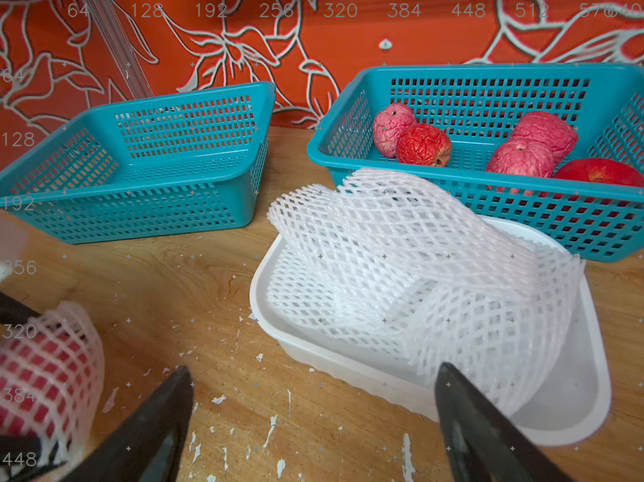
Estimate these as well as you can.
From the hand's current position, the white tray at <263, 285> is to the left.
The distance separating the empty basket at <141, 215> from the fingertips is 365 millimetres.
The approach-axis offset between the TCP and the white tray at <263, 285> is 141 millimetres.
